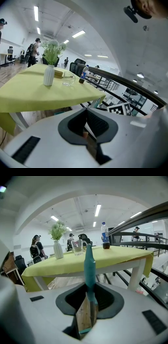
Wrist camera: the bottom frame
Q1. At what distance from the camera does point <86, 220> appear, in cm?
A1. Around 406 cm.

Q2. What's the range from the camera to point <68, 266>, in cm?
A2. Around 18 cm.

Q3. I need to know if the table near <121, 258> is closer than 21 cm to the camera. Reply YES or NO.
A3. YES.

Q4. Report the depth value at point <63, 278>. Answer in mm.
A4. Around 1523 mm.

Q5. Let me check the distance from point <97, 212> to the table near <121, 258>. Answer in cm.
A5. Around 362 cm.

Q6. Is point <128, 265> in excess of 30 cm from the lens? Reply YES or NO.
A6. NO.

